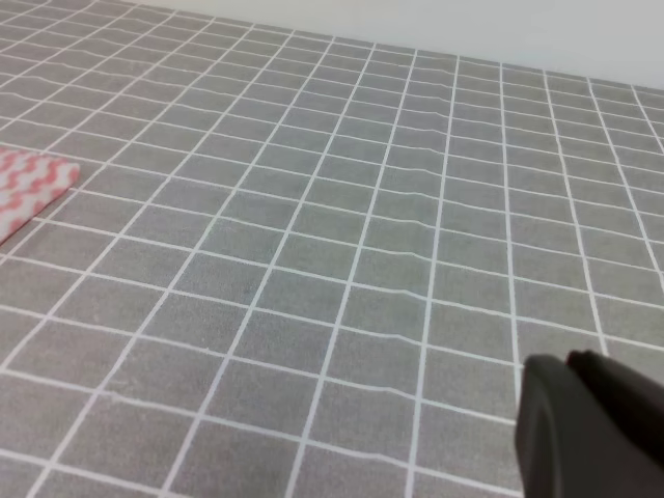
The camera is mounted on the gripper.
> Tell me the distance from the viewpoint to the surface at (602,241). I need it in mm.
416 mm
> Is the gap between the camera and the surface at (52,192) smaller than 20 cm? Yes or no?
no
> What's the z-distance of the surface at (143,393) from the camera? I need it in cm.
27.9 cm
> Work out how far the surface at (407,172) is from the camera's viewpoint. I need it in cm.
46.7 cm
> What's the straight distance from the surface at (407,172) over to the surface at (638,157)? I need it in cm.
20.8 cm
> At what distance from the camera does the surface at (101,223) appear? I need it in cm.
37.9 cm
